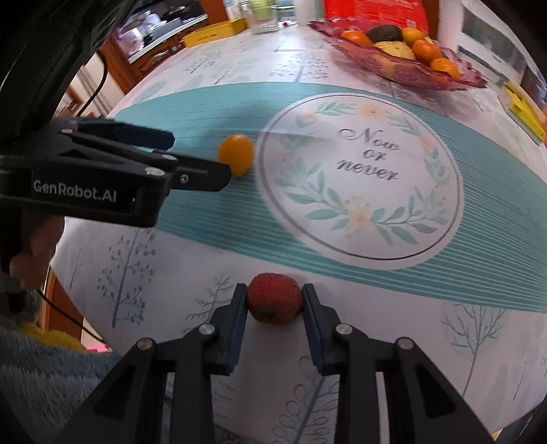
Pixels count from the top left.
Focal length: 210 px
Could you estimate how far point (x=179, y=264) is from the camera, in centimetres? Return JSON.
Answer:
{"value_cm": 15}
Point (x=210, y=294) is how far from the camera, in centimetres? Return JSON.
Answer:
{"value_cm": 14}
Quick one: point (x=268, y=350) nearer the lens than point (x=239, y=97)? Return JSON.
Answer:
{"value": true}
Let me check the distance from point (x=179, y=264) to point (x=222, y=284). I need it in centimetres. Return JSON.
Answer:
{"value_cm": 4}
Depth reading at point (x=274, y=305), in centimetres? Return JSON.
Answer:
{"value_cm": 11}
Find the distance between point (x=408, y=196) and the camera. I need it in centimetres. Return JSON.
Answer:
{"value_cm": 14}
